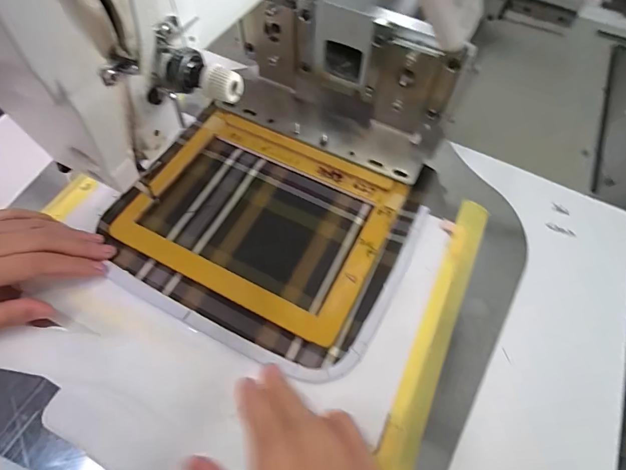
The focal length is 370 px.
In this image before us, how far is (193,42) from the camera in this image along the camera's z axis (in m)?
0.220

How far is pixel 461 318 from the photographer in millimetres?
292

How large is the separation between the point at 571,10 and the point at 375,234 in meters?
0.371

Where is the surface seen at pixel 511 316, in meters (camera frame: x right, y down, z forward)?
(0.158, 0.065, 0.293)

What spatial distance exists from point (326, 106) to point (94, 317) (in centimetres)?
29.0

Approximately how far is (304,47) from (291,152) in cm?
9.8

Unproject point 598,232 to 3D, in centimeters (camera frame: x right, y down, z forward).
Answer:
(26.3, -0.2, 33.7)

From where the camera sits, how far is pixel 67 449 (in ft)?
0.796

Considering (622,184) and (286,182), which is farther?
(622,184)

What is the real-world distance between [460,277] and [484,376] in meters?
0.078

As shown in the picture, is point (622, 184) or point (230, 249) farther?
point (622, 184)

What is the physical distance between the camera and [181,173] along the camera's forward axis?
1.159 ft

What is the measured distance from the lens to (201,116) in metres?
0.393

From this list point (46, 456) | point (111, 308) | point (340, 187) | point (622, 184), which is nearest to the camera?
point (46, 456)

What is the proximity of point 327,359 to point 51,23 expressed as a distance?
24.7 centimetres

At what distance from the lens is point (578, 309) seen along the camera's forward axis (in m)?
0.300

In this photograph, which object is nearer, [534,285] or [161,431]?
[161,431]

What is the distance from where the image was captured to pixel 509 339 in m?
0.284

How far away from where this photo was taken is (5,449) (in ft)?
0.791

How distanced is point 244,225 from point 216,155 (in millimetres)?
88

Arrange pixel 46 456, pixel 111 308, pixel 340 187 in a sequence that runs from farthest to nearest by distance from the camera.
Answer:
pixel 340 187 → pixel 111 308 → pixel 46 456

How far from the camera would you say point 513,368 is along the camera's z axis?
0.274 m

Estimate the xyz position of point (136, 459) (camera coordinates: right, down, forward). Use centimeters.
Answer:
(-11.5, 14.7, 24.0)
